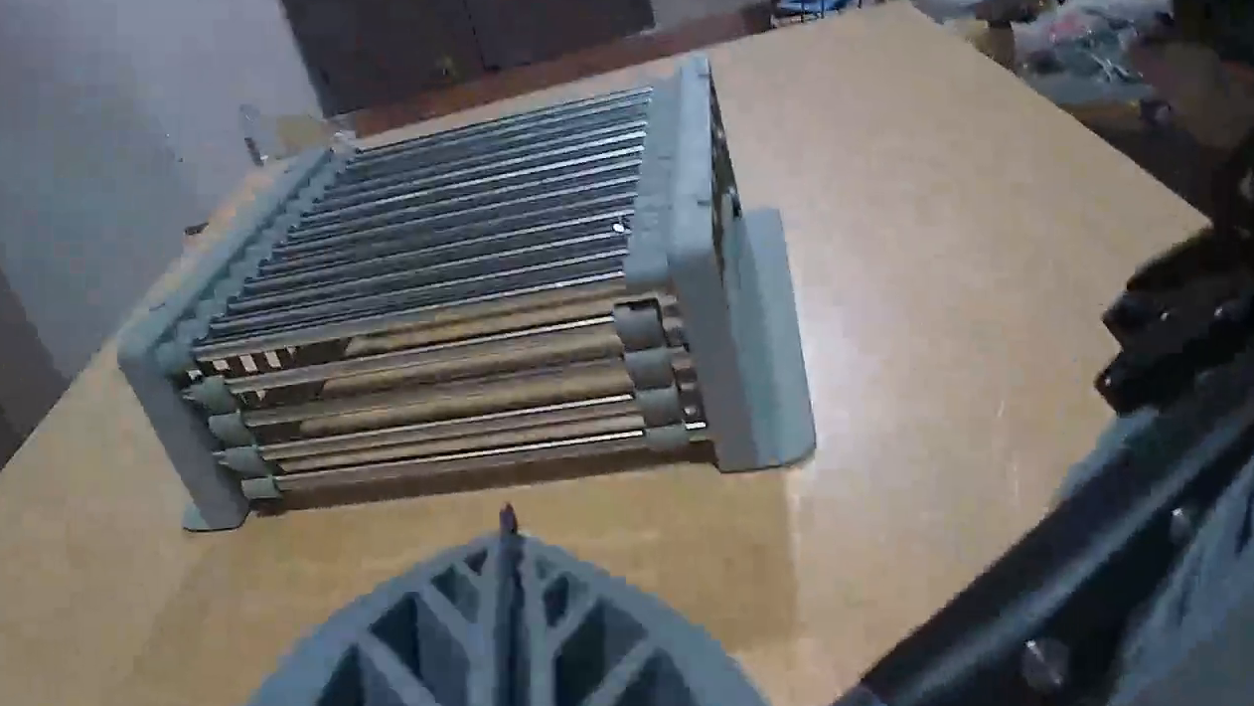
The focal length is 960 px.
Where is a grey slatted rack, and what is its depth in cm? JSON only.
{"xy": [533, 285], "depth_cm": 32.9}
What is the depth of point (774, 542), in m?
0.301
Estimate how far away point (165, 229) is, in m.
2.491
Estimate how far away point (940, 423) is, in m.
0.328
